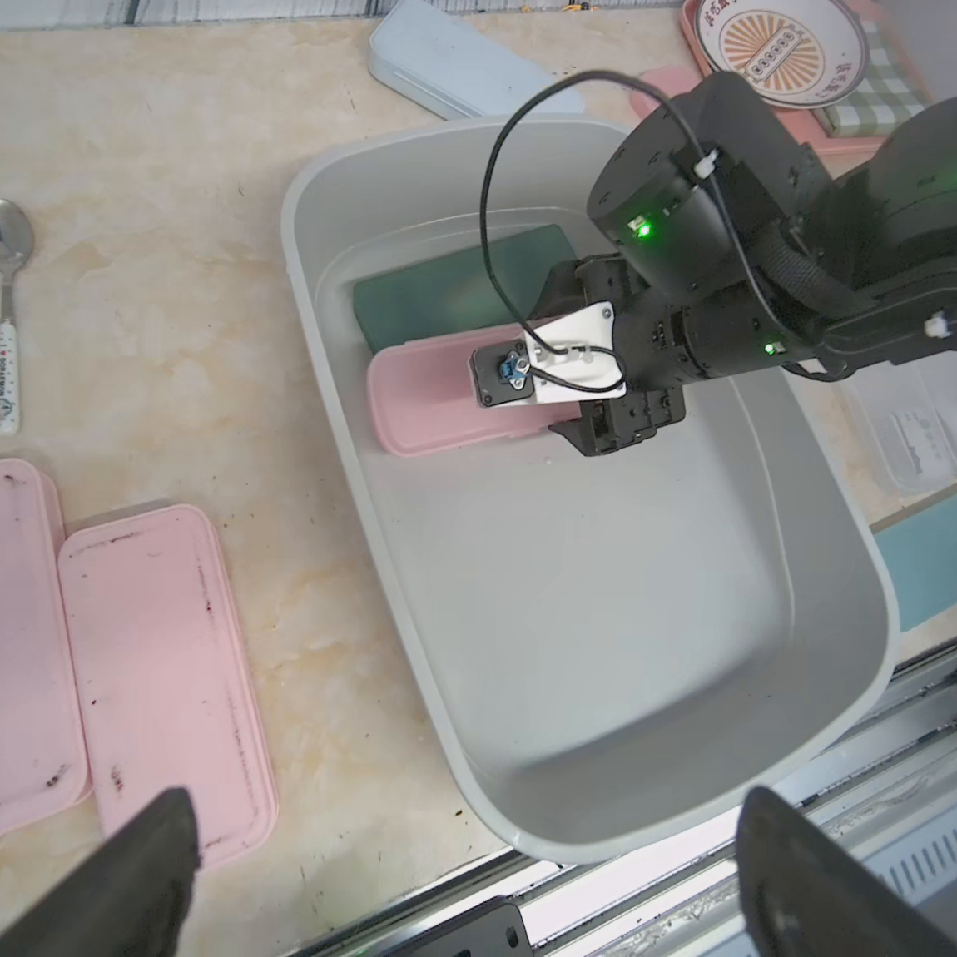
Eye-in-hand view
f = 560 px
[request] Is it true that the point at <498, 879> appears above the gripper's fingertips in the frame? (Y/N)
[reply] N
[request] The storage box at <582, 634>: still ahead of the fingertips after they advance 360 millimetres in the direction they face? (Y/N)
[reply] N
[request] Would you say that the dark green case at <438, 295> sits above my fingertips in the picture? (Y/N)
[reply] Y
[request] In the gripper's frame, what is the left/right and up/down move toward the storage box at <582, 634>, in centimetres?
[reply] 9.6 centimetres to the right, 18.3 centimetres down
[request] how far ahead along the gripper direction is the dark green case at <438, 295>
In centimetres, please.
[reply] 38.9 centimetres
